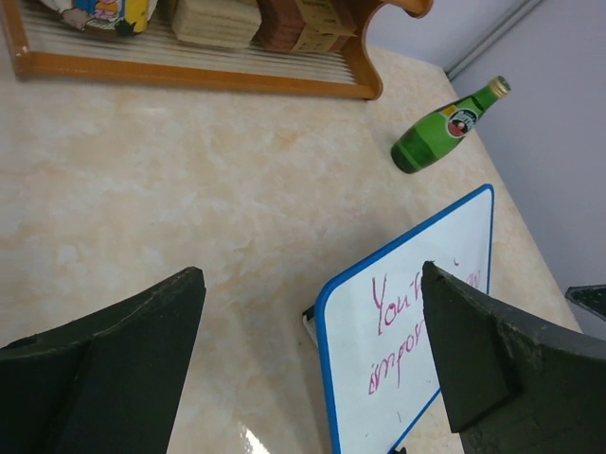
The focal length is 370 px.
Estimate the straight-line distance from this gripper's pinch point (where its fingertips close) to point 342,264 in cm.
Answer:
30.4

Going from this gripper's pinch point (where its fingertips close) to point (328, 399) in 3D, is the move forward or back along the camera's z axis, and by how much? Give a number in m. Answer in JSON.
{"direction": "forward", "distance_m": 0.115}

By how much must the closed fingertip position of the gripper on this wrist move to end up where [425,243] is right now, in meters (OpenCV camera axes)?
(0.104, -0.005, 0.181)

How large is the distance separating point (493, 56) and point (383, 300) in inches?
32.03

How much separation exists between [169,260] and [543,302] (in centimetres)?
66.0

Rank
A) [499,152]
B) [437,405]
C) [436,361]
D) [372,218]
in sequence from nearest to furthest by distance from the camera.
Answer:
[436,361]
[437,405]
[372,218]
[499,152]

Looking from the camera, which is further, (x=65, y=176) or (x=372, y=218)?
(x=372, y=218)

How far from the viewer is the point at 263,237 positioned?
0.41 m

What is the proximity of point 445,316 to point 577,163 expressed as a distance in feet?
2.67

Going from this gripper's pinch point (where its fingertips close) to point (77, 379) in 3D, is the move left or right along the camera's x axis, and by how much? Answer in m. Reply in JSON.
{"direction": "left", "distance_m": 0.046}

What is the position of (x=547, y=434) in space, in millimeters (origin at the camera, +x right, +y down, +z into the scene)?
(45, 39, 69)

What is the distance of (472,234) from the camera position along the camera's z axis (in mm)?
403

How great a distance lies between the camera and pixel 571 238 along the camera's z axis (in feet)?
2.49

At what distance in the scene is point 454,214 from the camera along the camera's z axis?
14.27 inches

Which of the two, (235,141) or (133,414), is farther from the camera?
(235,141)

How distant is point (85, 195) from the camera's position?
12.74 inches

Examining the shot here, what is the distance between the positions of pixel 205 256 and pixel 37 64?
0.740 feet

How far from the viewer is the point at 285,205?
440 millimetres

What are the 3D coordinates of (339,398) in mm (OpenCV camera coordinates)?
(23, 126, 271)

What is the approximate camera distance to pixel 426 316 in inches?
5.46

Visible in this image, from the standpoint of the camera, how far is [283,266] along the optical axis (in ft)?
1.32

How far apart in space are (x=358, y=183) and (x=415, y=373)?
27.2 cm

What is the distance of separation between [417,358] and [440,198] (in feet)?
1.16

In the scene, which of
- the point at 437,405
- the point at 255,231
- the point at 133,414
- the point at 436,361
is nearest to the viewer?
the point at 133,414

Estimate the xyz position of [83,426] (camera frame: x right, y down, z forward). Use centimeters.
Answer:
(-4.5, 4.0, 7.4)

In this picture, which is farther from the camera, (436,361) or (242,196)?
(242,196)

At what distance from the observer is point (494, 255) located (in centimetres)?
65.1
